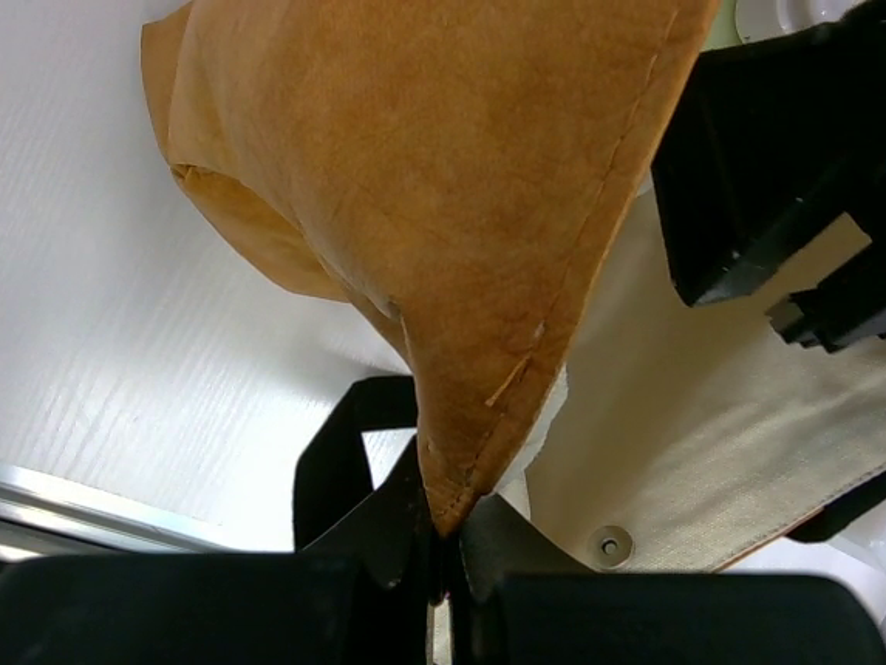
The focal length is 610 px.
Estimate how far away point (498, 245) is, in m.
0.08
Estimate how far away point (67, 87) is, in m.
0.27
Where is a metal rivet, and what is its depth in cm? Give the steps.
Location: (609, 545)
Edge pixels: (588, 548), (633, 548)
Size in the image = 633 − 588 = 45 px
Real size ≈ 1.3 cm
Depth = focal length × real size ÷ size in the image = 610 × 1.3 ÷ 45 = 17.6 cm
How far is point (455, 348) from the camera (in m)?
0.09
